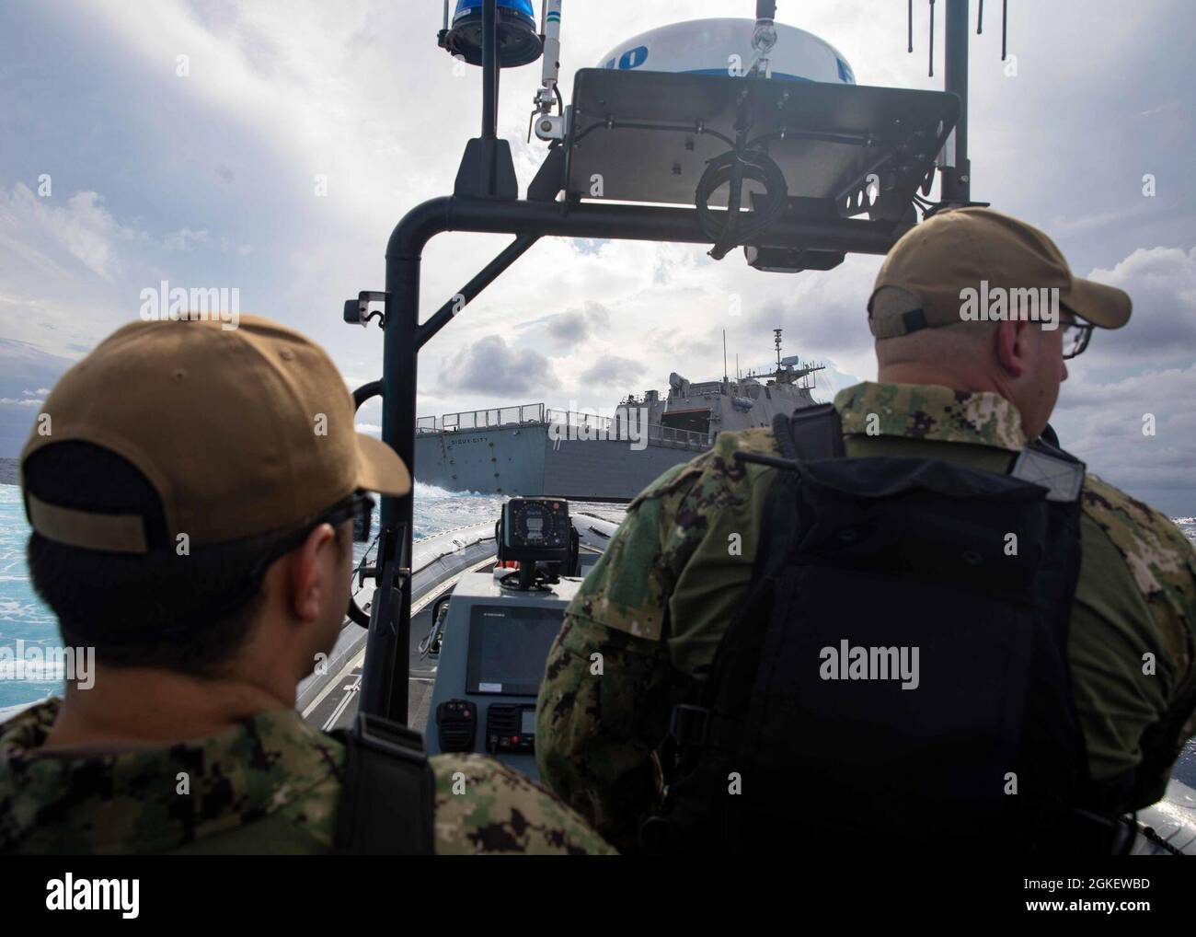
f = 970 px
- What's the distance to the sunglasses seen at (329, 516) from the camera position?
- Looks like 65.2 centimeters.
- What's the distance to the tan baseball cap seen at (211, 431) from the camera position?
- Looks like 59.8 centimeters.
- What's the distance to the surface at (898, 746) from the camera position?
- Looks like 76.3 centimeters.
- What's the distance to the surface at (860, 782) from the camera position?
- Looks like 76.4 centimeters.
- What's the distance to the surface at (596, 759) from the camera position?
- Looks like 95.9 centimeters.
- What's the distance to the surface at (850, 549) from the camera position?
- Looks like 79.1 centimeters.
